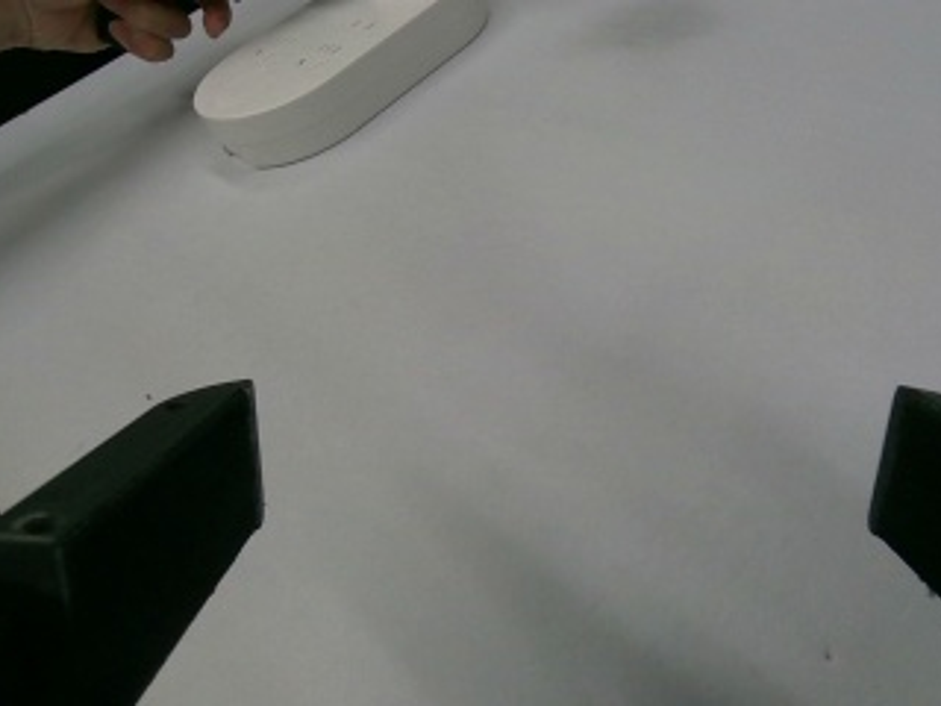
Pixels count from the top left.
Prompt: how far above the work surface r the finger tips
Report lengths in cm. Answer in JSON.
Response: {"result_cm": 6.0}

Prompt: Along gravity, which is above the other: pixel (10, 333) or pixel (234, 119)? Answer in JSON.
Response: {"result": "pixel (234, 119)"}

